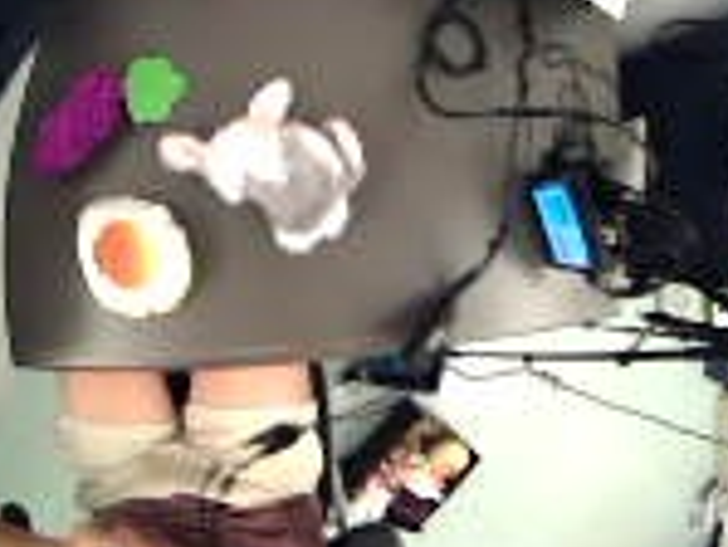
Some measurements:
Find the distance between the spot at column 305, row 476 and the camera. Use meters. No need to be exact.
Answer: Approximately 0.52 m.
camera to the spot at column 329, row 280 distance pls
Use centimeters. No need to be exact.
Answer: I'd say 41 cm.
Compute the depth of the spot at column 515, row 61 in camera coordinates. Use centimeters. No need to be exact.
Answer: Close to 41 cm.
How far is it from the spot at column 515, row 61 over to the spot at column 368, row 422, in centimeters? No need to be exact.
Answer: roughly 113 cm
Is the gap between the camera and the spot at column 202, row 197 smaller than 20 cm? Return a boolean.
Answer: False
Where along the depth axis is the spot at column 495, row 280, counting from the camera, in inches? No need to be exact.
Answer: Roughly 17 in from the viewpoint.
